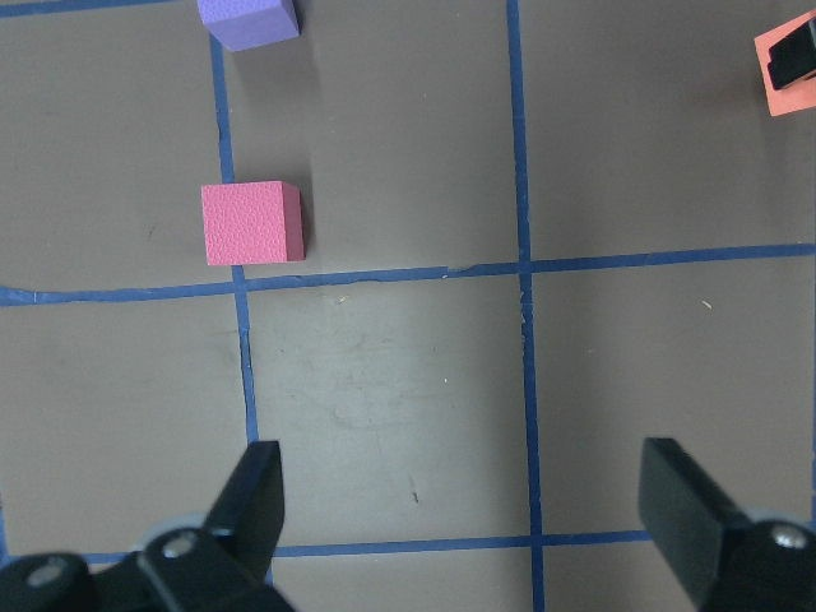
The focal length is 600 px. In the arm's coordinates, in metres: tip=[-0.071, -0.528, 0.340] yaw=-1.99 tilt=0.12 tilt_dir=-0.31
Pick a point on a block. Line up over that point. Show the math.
Block: at (253, 226)
Spot straight below the gripper: (448, 315)
Error right in the picture ≈ -0.141 m
Error up in the picture ≈ 0.074 m
Picture right, in the arm's axes = (cos(yaw), sin(yaw)) = (cos(-1.99), sin(-1.99)) = (-0.407, -0.913)
Picture up, in the arm's axes = (-sin(yaw), cos(yaw)) = (0.913, -0.407)
Move = error right × picture right + error up × picture up = -0.141 × (-0.407, -0.913) + 0.074 × (0.913, -0.407) = (0.125, 0.099) m
Goal = tip + move = (-0.071, -0.528) + (0.125, 0.099) = (0.054, -0.429) m
Distance to move = √(0.125² + 0.099²) = 0.159 m
Lined up before moving (within 0.02 m)? 0.159 ≥ 0.02, so no
